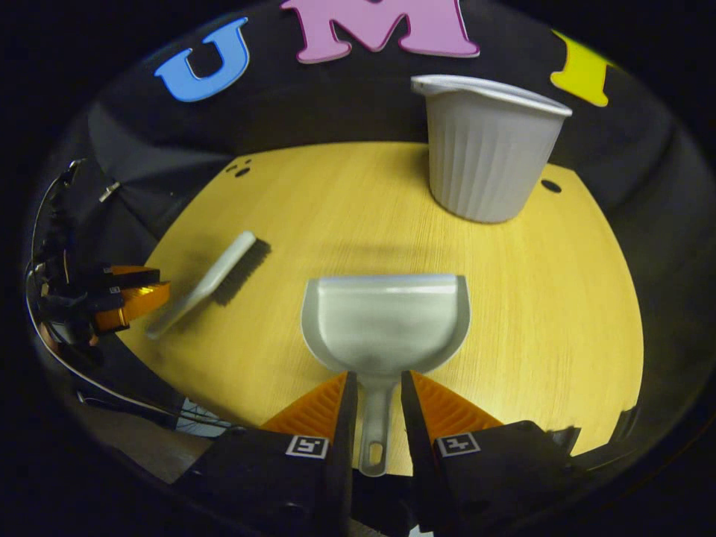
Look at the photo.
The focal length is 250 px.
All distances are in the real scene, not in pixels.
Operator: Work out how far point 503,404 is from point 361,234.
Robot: Somewhere around 34.0cm.
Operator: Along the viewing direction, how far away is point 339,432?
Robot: 7.9cm from the camera.
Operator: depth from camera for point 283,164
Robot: I'd say 56.8cm.
